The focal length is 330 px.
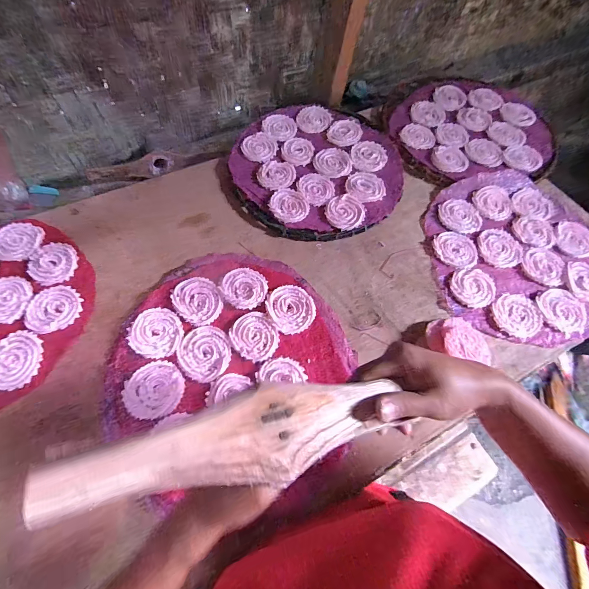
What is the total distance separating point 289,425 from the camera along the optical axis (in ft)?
0.79

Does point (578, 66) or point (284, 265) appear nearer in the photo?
point (284, 265)

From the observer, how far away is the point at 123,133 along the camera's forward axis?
70.9 cm

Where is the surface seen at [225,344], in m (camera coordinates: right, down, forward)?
(-0.106, 0.075, 0.502)

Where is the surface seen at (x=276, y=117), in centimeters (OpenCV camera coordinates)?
(-4.3, -40.5, 72.3)

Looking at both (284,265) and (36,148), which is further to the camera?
(36,148)

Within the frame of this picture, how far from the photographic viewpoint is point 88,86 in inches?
23.73

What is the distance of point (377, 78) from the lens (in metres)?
0.90

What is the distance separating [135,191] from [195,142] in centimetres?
27.3

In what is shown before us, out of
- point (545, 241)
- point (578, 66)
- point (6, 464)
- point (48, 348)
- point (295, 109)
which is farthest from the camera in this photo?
point (578, 66)

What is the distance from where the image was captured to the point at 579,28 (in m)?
1.21

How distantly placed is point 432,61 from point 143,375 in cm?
113.9

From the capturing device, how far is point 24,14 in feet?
1.56

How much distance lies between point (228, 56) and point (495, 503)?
1656 mm

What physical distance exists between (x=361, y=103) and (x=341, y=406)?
0.94 m

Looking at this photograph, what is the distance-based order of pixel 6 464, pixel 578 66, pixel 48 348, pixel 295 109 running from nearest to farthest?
pixel 6 464 → pixel 48 348 → pixel 295 109 → pixel 578 66

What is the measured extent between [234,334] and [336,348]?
0.528 feet

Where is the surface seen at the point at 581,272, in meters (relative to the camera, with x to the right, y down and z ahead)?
(0.507, -0.041, 0.599)

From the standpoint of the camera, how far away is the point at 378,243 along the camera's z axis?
613 mm

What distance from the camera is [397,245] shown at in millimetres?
611

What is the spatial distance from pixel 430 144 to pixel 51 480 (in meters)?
0.81

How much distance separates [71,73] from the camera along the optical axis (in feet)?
1.88

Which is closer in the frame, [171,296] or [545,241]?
[171,296]
